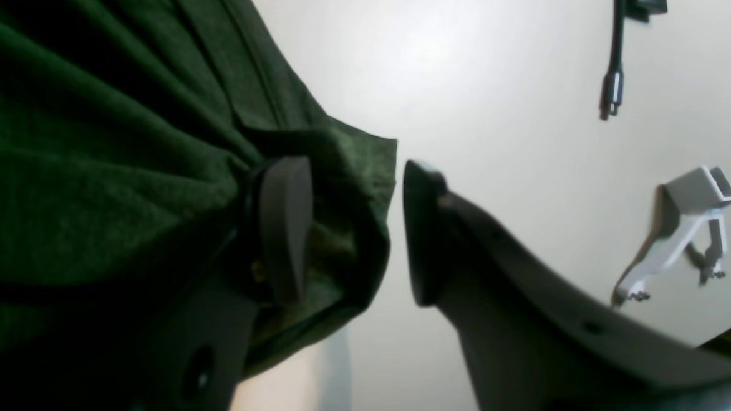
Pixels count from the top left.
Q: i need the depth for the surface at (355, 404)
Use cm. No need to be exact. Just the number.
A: 17
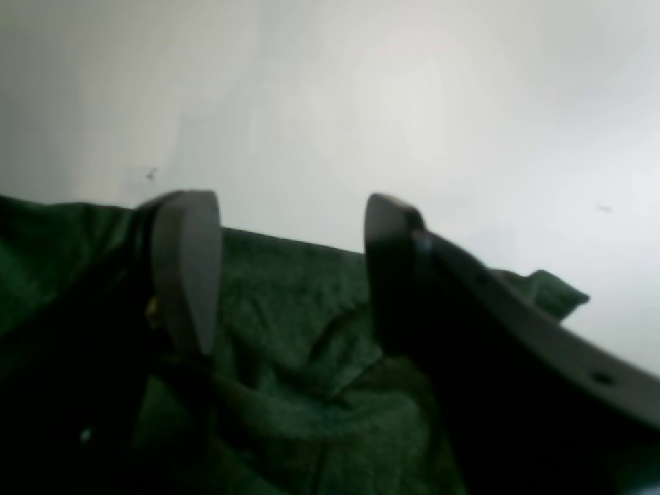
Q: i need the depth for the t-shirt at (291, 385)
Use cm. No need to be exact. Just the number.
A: 17
